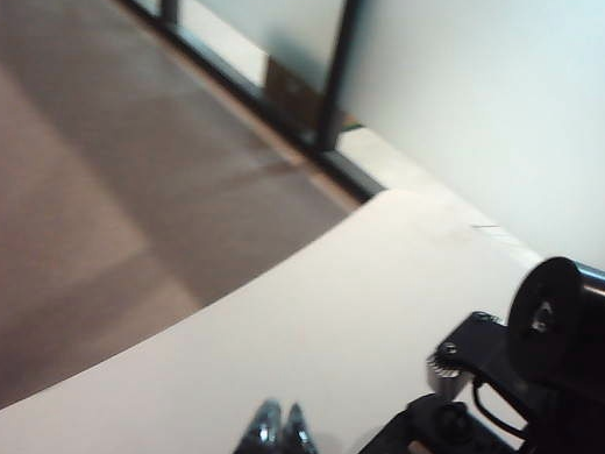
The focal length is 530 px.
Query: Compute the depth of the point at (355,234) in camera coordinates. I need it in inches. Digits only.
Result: 23.2
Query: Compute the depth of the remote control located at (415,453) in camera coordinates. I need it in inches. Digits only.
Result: 14.7
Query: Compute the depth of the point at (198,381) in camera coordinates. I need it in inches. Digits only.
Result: 16.6
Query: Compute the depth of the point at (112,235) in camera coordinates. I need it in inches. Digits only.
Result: 61.7
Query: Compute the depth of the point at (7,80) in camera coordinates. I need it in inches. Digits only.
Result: 81.0
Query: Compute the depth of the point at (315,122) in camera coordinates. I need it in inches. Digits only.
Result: 78.6
